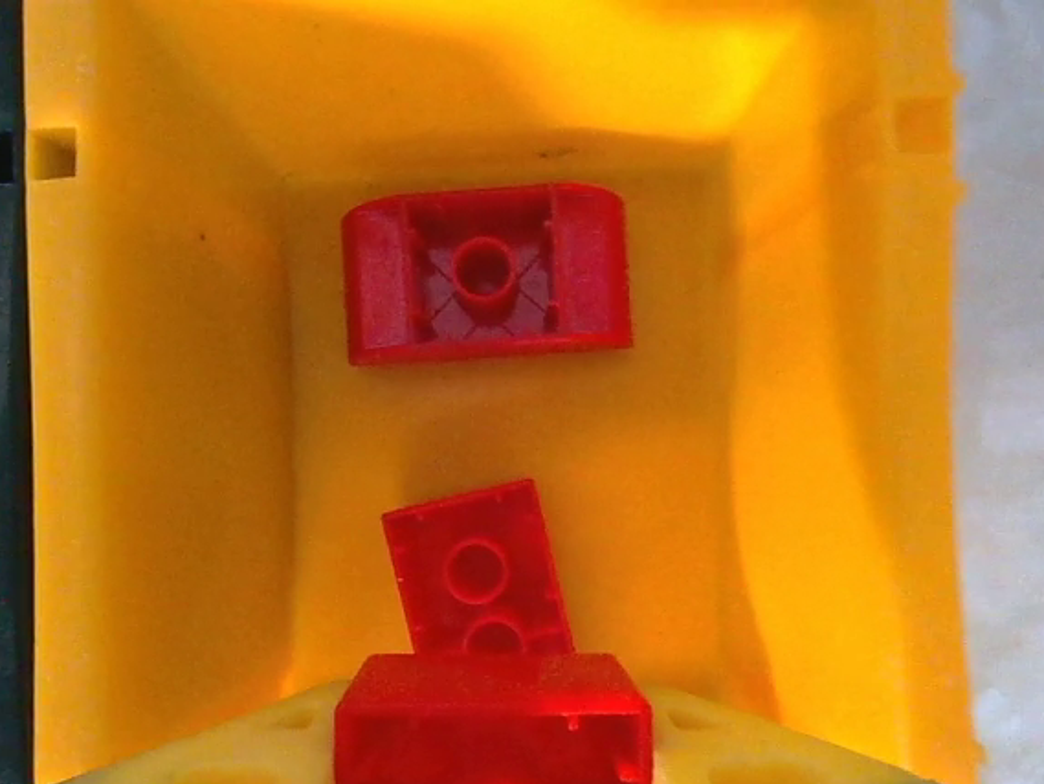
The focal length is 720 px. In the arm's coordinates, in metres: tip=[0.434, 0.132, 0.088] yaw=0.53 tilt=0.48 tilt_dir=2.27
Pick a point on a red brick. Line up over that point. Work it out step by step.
Red brick: pixel (492, 762)
Going straight down, the gripper lands at: (487, 721)
Gap right in the picture ≈ 0.002 m
Gap up in the picture ≈ 0.003 m
Picture right, in the arm's axes = (cos(yaw), sin(yaw)) = (cos(0.53), sin(0.53)) = (0.863, 0.506)
Picture up, in the arm's axes = (-sin(yaw), cos(yaw)) = (-0.506, 0.863)
Move = gap right × picture right + gap up × picture up = 0.002 × (0.863, 0.506) + 0.003 × (-0.506, 0.863) = (0.000, 0.004) m
Target = tip + move = (0.434, 0.132) + (0.000, 0.004) = (0.434, 0.136) m
Distance to move = √(0.000² + 0.004²) = 0.004 m
Lined up to begin with (within 0.02 m)? 0.004 < 0.02, so yes
